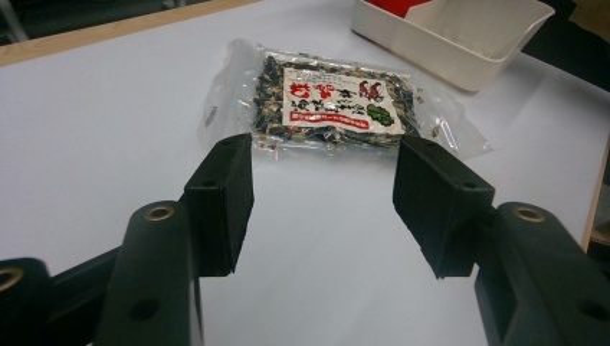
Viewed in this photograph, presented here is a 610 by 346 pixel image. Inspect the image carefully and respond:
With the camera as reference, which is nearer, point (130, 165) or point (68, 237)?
point (68, 237)

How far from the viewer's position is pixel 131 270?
0.198ft

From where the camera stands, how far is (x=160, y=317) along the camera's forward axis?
51 mm

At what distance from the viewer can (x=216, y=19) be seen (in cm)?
43.5

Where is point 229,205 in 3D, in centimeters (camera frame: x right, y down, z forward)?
(-2.0, 0.8, 8.4)

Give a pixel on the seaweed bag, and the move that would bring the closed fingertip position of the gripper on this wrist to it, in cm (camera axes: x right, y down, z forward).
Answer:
(331,108), offset (2.2, -6.0, 20.5)

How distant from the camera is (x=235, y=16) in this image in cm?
44.9

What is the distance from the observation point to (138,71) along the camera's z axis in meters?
0.330

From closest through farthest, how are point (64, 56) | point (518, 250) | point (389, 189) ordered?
point (518, 250) < point (389, 189) < point (64, 56)

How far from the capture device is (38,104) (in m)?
0.277

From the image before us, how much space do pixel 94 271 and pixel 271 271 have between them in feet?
0.490

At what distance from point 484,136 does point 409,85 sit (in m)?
0.103

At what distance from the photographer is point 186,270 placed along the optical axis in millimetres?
60

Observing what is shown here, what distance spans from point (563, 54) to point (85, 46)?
71.2 cm

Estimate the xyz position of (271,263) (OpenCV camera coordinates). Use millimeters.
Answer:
(-23, 61, 215)

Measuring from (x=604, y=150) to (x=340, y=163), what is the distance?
0.344m

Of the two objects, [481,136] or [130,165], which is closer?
[130,165]

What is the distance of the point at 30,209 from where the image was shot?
0.212m
